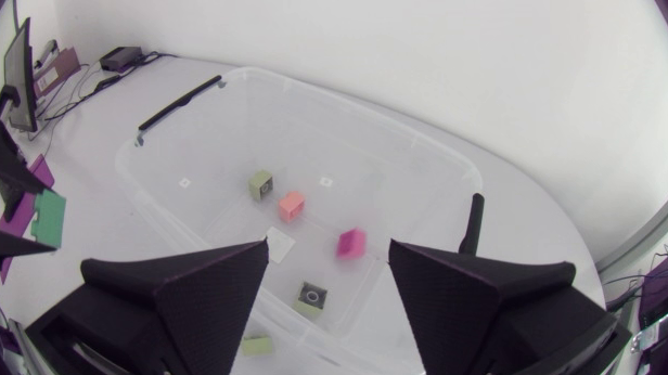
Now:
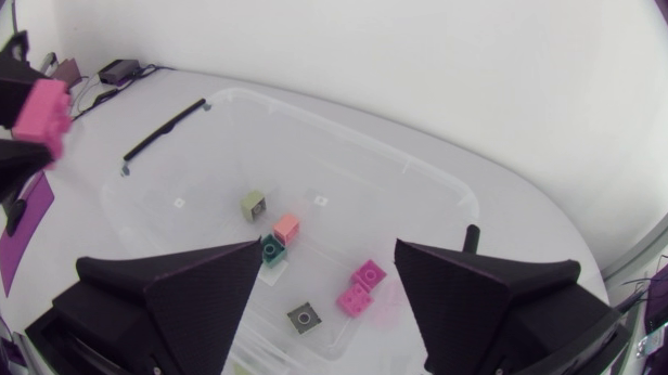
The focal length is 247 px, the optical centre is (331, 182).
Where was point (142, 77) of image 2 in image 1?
[145, 64]
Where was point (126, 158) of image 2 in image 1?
[141, 128]
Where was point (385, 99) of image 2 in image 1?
[387, 88]
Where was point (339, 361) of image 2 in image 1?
[346, 338]
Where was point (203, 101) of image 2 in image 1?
[219, 77]
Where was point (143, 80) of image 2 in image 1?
[146, 67]
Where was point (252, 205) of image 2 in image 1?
[260, 184]
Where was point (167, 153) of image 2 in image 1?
[182, 126]
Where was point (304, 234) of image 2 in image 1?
[309, 213]
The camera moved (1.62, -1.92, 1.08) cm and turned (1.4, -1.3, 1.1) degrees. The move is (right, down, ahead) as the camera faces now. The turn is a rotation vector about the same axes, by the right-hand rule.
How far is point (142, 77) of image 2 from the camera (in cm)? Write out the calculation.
Same point in image 1: (145, 64)
Lens distortion: too large to triangulate
Depth ≈ 62.3 cm
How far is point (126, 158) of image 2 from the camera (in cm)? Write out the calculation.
Same point in image 1: (141, 128)
Lens distortion: too large to triangulate
Depth ≈ 16.5 cm
